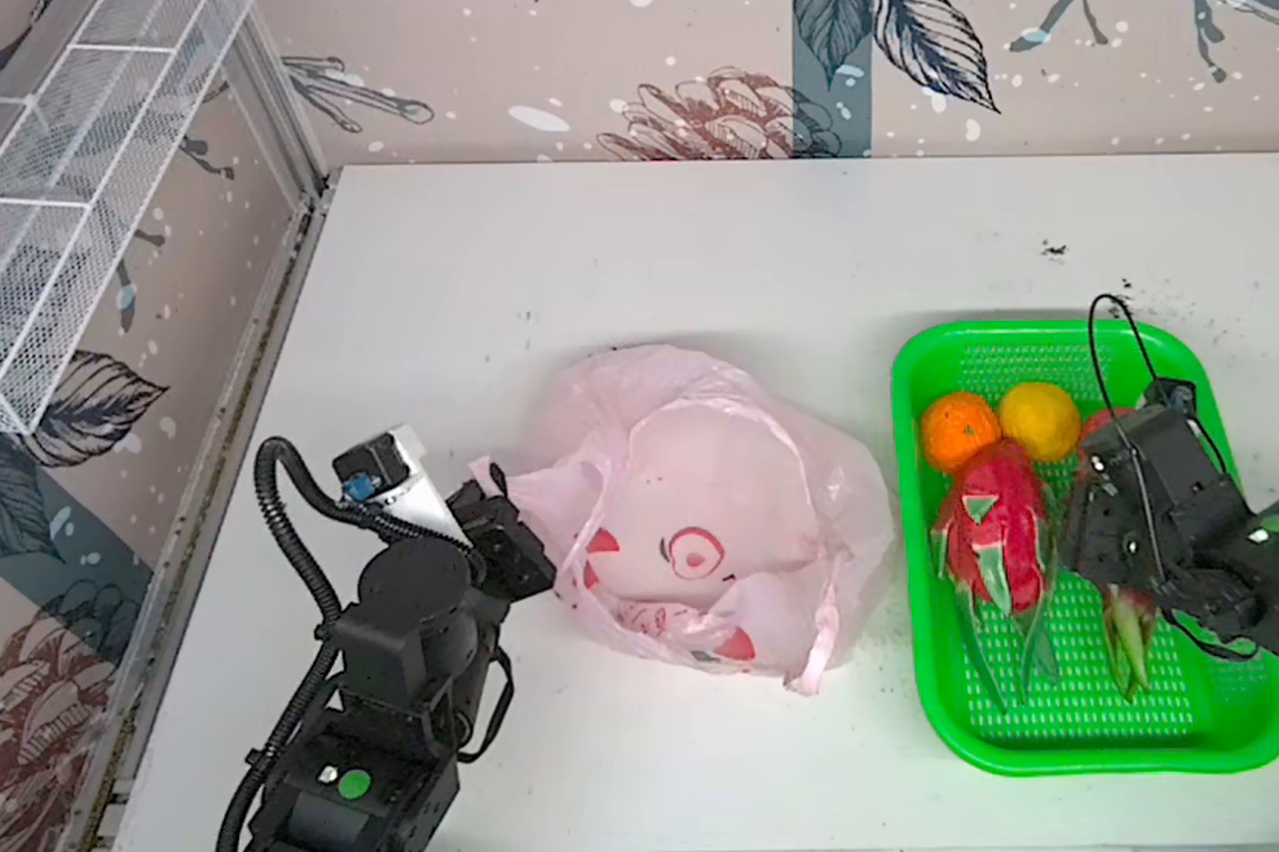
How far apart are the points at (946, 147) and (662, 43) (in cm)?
34.2
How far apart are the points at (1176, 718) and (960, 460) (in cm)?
25.1
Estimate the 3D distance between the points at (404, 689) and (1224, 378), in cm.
80.8
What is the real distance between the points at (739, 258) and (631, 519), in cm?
31.4
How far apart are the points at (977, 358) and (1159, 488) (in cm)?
33.1
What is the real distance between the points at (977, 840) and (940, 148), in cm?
72.5
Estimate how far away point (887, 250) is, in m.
1.18
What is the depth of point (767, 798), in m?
0.83
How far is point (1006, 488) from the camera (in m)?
0.88
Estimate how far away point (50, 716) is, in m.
0.85
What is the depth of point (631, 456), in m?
0.82
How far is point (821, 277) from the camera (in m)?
1.15
